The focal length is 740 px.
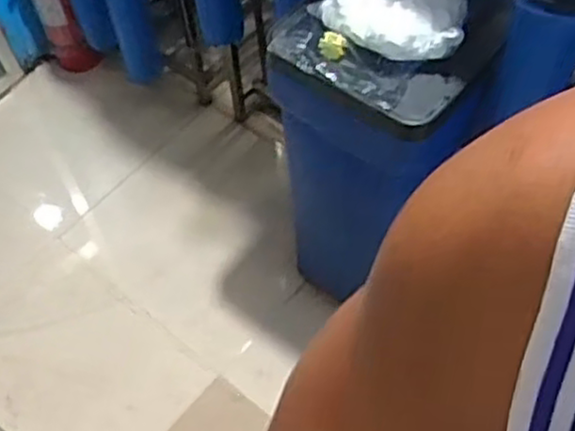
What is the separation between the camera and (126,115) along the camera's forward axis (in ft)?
7.28

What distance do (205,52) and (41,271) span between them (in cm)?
75.3

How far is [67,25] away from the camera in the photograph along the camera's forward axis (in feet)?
7.03

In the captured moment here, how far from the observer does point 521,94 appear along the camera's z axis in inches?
43.04

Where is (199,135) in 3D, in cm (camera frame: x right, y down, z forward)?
(-26.7, -24.2, 223.9)

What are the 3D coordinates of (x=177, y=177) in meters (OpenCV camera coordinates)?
(-0.294, -0.101, 1.956)

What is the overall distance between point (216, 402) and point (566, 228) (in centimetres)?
145.4

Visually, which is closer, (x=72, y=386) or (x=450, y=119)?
(x=450, y=119)

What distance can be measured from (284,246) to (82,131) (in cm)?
87.4

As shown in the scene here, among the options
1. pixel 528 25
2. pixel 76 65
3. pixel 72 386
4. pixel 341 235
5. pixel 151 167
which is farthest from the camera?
pixel 76 65

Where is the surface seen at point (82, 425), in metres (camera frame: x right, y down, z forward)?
(-0.480, 0.492, 1.719)

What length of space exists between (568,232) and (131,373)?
1.66 meters

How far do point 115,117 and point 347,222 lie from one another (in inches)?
39.95

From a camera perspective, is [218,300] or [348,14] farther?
[218,300]

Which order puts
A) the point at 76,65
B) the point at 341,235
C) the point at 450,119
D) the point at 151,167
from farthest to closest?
1. the point at 76,65
2. the point at 151,167
3. the point at 341,235
4. the point at 450,119

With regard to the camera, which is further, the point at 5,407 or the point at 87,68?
the point at 87,68

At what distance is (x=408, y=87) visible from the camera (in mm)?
1130

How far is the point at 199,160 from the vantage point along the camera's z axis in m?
1.97

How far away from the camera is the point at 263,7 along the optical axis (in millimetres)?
2089

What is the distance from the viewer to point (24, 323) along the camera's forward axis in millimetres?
1839

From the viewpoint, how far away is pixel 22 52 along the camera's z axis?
2.18m

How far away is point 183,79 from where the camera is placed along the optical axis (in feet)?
7.04

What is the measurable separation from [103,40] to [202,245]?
2.367ft
